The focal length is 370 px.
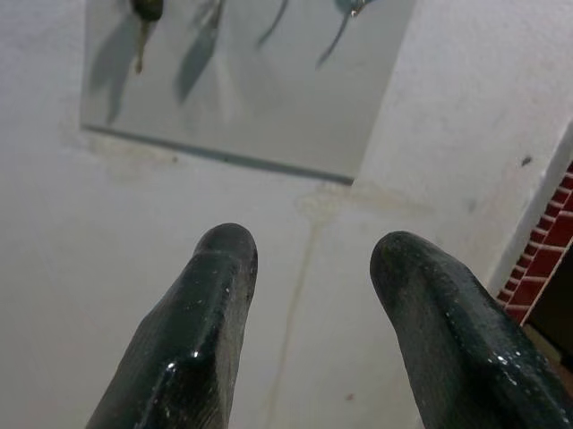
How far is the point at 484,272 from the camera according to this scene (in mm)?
555

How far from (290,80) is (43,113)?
0.247m

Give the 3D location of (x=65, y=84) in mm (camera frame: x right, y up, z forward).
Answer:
(-216, 126, 350)

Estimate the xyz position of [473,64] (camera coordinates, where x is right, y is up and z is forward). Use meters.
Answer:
(0.216, 0.177, 0.428)

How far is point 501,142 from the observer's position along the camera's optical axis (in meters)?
0.477

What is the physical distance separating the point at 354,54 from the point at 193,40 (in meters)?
0.165

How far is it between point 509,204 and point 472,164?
98mm

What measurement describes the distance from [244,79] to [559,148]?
17.23 inches

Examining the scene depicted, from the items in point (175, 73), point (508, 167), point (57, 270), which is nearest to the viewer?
point (175, 73)

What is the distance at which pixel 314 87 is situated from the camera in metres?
0.391

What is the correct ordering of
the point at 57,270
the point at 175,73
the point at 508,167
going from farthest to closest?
the point at 508,167, the point at 57,270, the point at 175,73

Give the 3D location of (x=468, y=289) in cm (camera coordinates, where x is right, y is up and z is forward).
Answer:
(3.4, -1.4, 6.9)

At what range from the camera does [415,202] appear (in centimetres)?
48.1

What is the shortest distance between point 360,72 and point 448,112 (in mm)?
128

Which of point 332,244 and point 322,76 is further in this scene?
point 332,244

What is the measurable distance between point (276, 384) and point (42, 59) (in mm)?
501

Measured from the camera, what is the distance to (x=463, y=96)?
1.445ft

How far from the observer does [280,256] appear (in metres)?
0.468

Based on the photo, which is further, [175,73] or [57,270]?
[57,270]

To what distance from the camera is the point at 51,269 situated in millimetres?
418

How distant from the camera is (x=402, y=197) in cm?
47.3

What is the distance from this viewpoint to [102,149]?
1.243ft

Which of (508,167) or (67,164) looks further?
(508,167)
